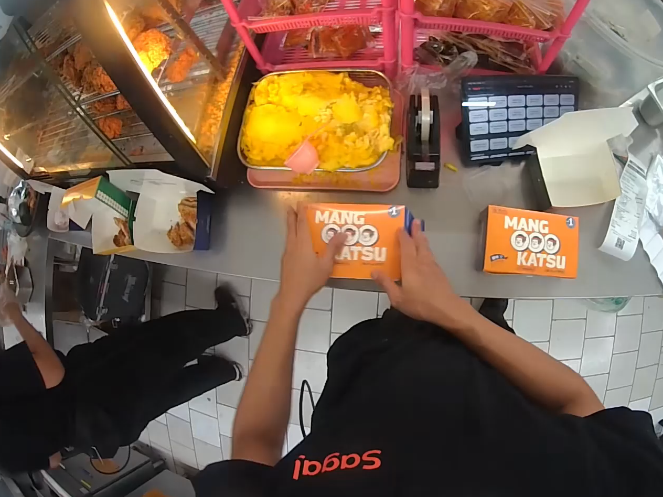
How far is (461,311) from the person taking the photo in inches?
15.19

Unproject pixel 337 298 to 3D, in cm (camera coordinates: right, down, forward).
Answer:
(2.6, 22.3, 143.1)

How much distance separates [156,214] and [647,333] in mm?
2139

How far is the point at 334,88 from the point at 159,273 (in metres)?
1.452

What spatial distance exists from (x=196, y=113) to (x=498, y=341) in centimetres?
59.7

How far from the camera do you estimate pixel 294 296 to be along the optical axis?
1.498 feet

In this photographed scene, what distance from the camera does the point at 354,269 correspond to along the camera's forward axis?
0.509 metres

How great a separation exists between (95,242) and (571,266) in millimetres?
1077

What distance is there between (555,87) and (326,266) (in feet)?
1.713

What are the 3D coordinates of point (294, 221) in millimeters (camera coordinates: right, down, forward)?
(-60, -43, 530)

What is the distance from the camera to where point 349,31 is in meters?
0.565

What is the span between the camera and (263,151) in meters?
0.581

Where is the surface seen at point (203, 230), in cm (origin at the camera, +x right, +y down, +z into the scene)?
(-26.8, -3.3, 63.9)

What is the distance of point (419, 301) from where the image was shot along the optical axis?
1.330ft

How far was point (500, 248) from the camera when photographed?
0.467 metres

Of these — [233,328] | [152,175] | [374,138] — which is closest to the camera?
[374,138]

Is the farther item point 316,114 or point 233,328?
point 233,328

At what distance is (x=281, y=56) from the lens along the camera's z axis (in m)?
0.651

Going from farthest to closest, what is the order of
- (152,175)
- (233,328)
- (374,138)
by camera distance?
(233,328)
(152,175)
(374,138)

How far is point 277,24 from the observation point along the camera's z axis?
0.473 metres

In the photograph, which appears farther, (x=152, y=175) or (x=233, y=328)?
(x=233, y=328)

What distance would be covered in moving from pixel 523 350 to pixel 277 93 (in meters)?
0.588
